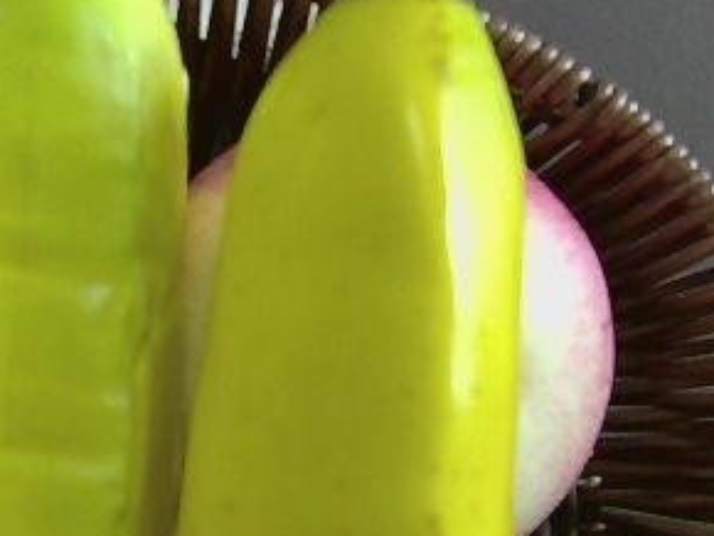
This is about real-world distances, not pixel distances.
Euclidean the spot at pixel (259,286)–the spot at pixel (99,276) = 1 inch
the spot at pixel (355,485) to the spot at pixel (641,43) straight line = 6 inches
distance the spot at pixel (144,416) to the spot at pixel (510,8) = 6 inches
